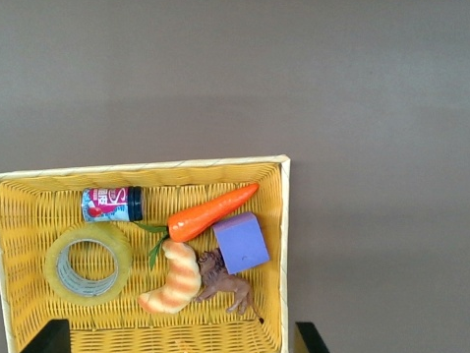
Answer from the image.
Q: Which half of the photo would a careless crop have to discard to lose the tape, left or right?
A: Left
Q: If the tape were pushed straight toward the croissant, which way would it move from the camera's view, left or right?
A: Right
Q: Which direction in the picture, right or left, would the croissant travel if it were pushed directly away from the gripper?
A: Left
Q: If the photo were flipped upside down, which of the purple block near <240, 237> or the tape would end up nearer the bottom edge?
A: The purple block
